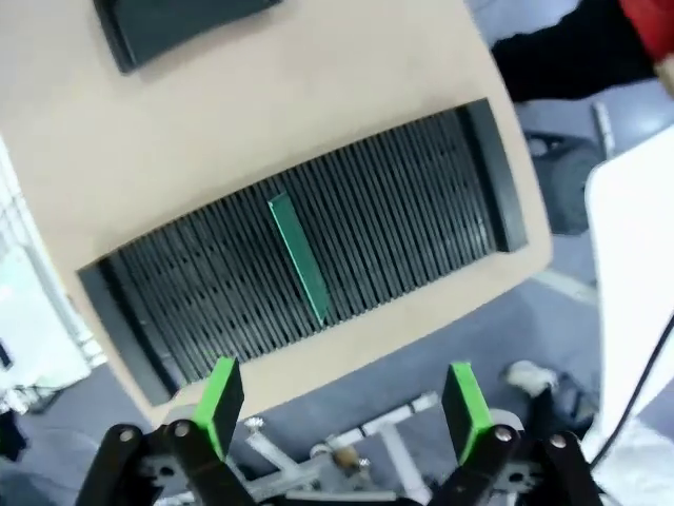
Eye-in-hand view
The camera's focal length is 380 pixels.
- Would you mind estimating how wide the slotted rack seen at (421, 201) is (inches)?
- Around 7.0 inches
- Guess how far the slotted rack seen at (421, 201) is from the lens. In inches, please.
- Around 15.8 inches
